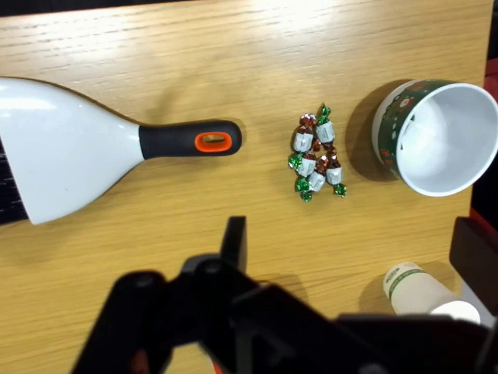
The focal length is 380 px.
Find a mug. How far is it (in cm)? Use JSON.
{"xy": [441, 128], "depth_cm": 46.9}
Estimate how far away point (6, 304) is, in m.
0.445
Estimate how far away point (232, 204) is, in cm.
45.8
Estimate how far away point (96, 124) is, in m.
0.368
